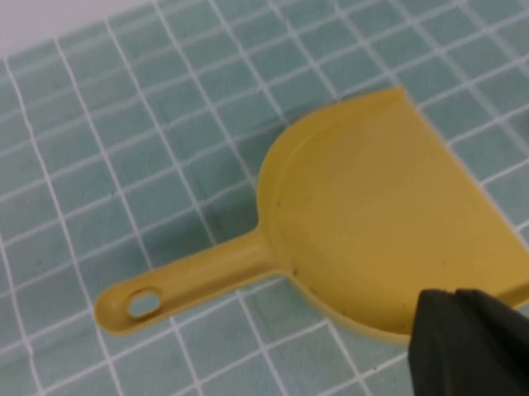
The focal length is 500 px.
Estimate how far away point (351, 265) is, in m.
0.350
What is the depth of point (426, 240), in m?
0.352
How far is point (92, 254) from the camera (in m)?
0.370
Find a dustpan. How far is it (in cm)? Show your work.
Position in the image: (388, 232)
Opposite edges: (94, 310), (479, 188)
Size in pixels = √((479 − 94)² + (310 − 188)²) = 404 px
True size ≈ 27.6 cm
Depth = focal length × true size ÷ size in pixels = 500 × 27.6 ÷ 404 = 34.2 cm
